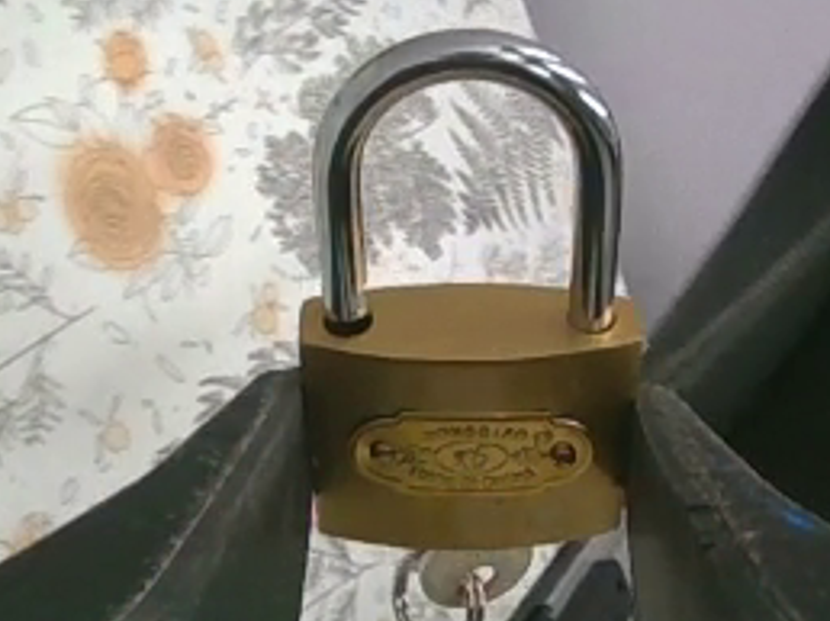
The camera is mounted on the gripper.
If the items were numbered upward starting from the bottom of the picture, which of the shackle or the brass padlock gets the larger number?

the shackle

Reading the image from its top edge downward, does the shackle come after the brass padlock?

no

